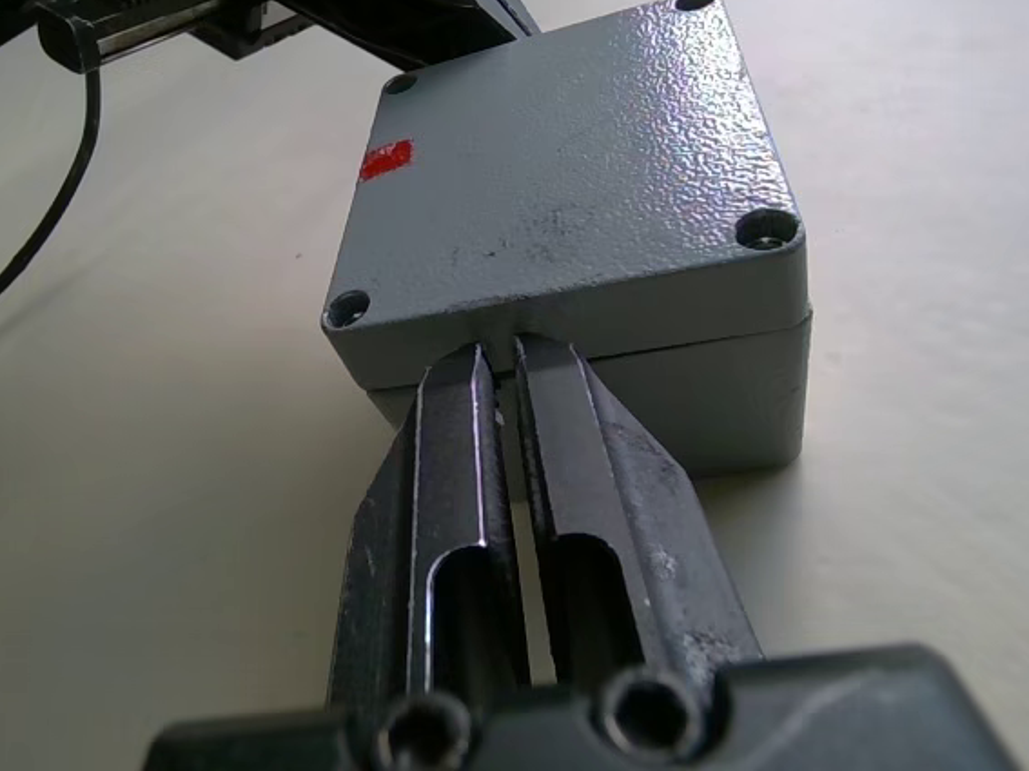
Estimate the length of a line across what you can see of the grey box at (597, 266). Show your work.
Physical size ≈ 6.8 cm
Opposite edges: (333, 341), (796, 210)
Size in the image = √((796 - 333)² + (341 - 210)²) = 481 px
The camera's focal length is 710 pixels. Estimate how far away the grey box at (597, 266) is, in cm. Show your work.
Depth = focal length · physical size / size in the image = 710 · 6.8 / 481 = 10.0 cm
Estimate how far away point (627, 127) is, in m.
0.117
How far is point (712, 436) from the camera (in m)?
0.120
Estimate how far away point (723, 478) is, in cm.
13.6
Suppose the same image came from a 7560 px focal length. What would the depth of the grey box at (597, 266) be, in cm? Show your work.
Depth = focal length · physical size / size in the image = 7560 · 6.8 / 481 = 106.9 cm
